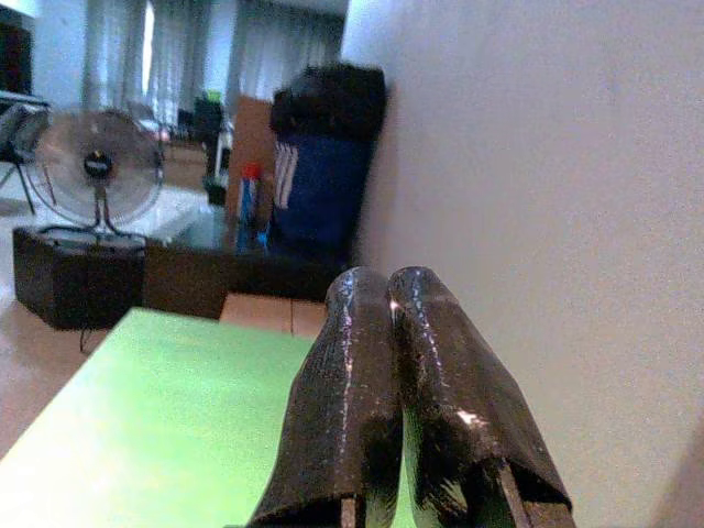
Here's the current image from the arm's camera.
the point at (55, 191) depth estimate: 147 centimetres
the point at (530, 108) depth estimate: 46 centimetres
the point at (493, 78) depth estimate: 55 centimetres
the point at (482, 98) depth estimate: 58 centimetres
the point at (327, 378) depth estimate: 6 centimetres
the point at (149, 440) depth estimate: 44 centimetres
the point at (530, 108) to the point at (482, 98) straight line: 13 centimetres
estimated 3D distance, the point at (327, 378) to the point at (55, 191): 174 centimetres
